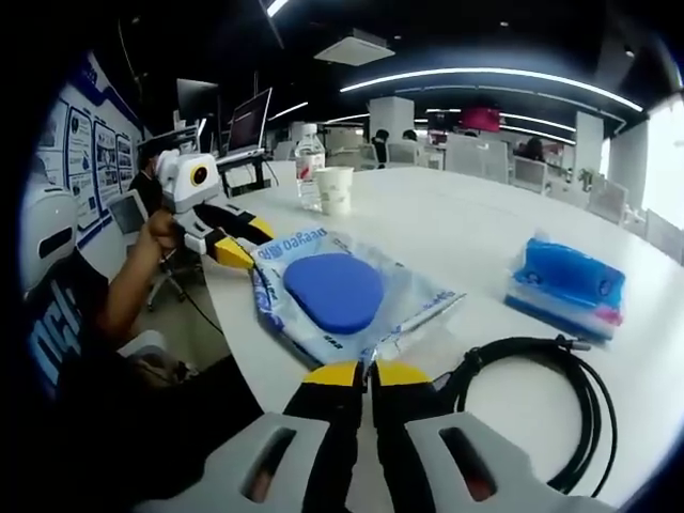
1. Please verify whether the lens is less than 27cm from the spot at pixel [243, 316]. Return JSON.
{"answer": true}
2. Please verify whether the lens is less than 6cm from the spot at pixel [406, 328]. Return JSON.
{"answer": false}
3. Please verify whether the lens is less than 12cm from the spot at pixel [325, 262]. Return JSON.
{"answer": false}
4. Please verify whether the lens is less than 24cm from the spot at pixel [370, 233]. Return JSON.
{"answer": false}
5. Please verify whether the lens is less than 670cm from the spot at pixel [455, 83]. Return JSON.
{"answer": true}
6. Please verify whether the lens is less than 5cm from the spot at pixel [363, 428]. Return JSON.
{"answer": false}
